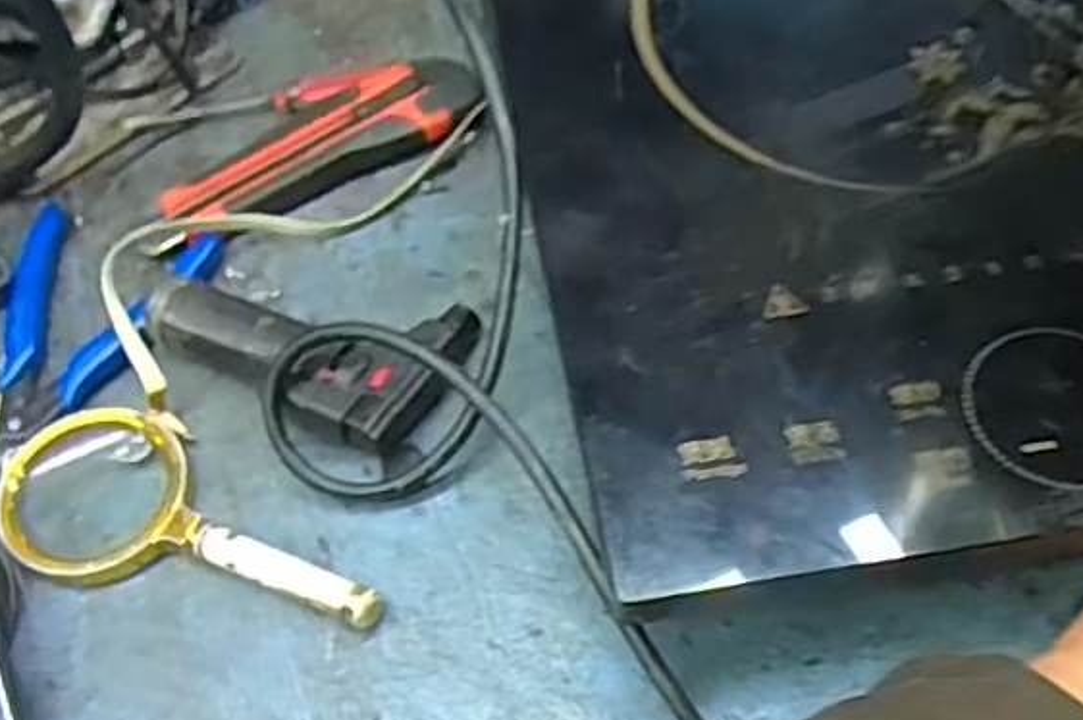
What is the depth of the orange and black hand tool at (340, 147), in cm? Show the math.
Edges: (158, 205), (472, 69)
Physical size parallel to the image plane ≈ 15.0 cm
Size in pixels = sqrt((472 - 158)^2 + (205 - 69)^2) = 342 px
Focal length ≈ 1080 px
Distance from the camera = focal length * physical size / size in pixels = 1080 * 15.0 / 342 = 47.4 cm
